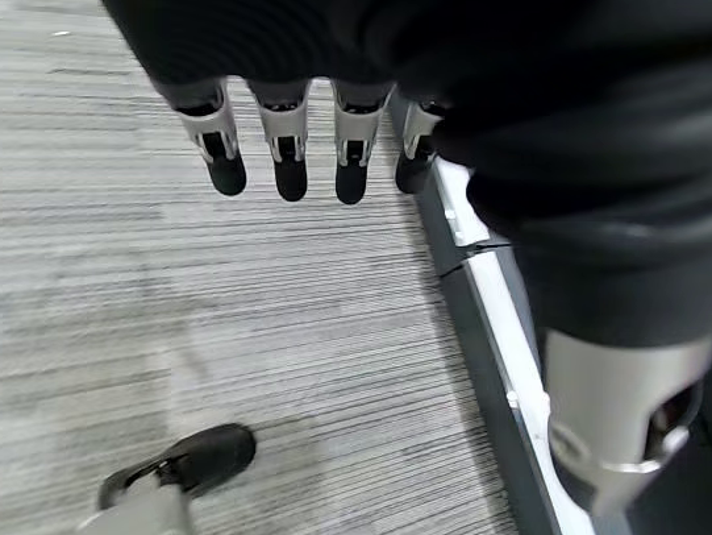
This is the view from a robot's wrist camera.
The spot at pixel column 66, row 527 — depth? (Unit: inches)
~17.4 in
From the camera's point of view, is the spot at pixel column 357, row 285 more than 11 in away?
yes
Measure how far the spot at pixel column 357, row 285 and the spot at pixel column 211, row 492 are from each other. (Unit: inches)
~14.1 in
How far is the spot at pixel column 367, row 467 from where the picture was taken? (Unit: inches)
~22.6 in
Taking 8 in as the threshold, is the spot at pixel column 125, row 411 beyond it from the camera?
yes
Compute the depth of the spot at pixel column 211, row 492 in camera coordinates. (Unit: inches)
~19.7 in
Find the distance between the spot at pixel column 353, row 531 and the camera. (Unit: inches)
~21.2 in
